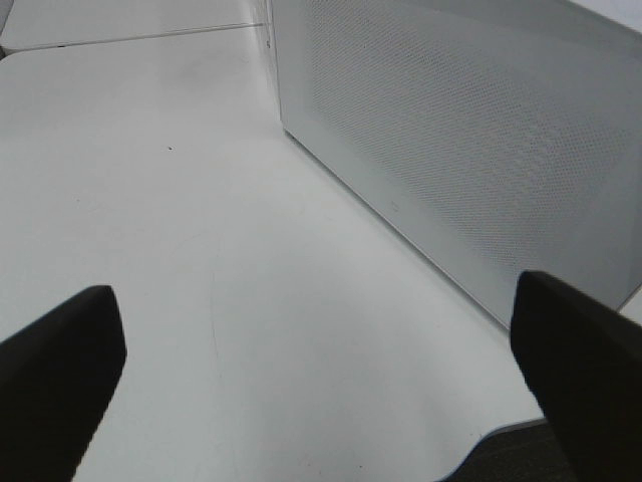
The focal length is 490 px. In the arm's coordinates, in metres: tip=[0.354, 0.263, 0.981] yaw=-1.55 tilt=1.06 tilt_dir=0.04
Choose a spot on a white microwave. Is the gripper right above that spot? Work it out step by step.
White microwave: at (479, 119)
Where the gripper would land: below the image
Offset right in the image: about 0.097 m
Offset up in the image: about 0.185 m
Image right, in the arm's axes = (cos(yaw), sin(yaw)) = (cos(-1.55), sin(-1.55)) = (0.021, -1.000)
Image up, in the arm's axes = (-sin(yaw), cos(yaw)) = (1.000, 0.021)
Move = offset right * image right + offset up * image up = 0.097 * (0.021, -1.000) + 0.185 * (1.000, 0.021) = (0.187, -0.093) m
New position = tip + move = (0.354, 0.263) + (0.187, -0.093) = (0.541, 0.170) m
Distance to move = sqrt(0.187^2 + (-0.093)^2) = 0.209 m
Lined up (within 0.02 m)? 0.209 >= 0.02, so no
